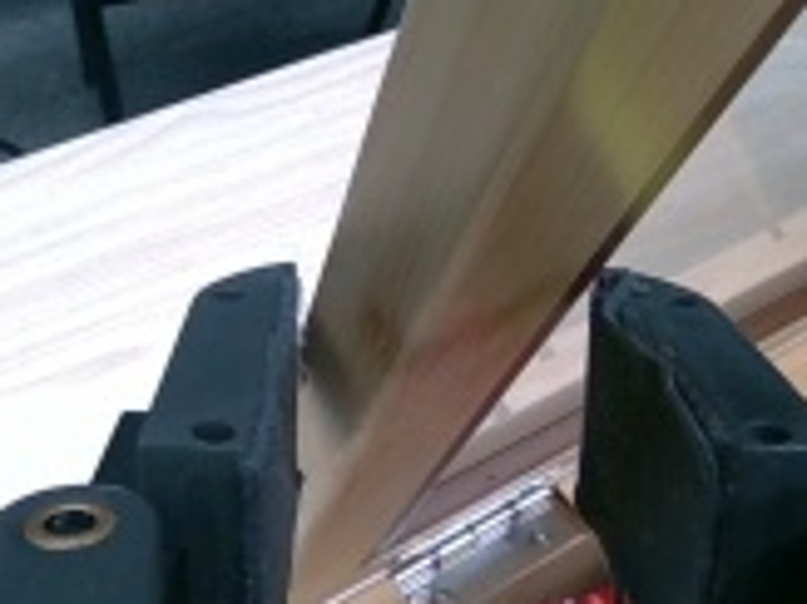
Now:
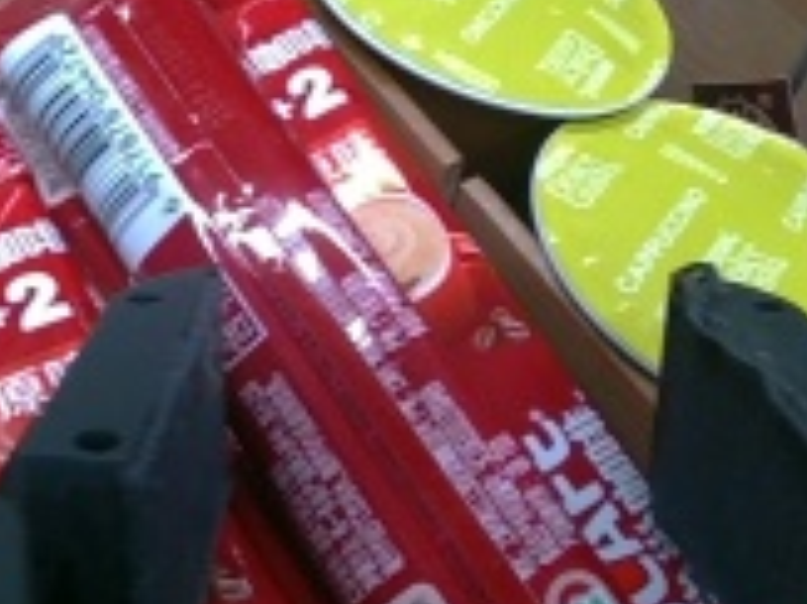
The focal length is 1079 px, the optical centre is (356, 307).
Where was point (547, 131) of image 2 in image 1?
out of view
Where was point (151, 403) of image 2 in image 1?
on the gripper
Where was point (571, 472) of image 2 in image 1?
out of view
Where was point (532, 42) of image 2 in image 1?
out of view
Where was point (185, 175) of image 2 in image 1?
out of view
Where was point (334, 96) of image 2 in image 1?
out of view
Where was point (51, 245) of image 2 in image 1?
out of view
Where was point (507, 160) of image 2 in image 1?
out of view
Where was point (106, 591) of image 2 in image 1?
on the gripper
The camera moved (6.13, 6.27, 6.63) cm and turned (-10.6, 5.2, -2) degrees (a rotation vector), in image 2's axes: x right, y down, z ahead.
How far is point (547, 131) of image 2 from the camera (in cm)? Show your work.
Same point in image 1: out of view, so can't triangulate
Depth by eye: about 13.2 cm
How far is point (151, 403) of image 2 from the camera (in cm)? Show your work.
Same point in image 1: it moves with the camera, so can't triangulate
Depth by eye: about 7.3 cm
